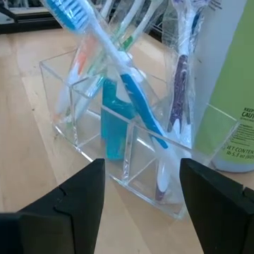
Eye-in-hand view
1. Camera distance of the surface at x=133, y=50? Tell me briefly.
Close to 456 mm.
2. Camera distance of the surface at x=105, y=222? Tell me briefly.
Close to 183 mm.
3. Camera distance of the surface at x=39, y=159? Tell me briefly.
Close to 225 mm.
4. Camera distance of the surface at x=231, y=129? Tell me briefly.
Close to 197 mm.
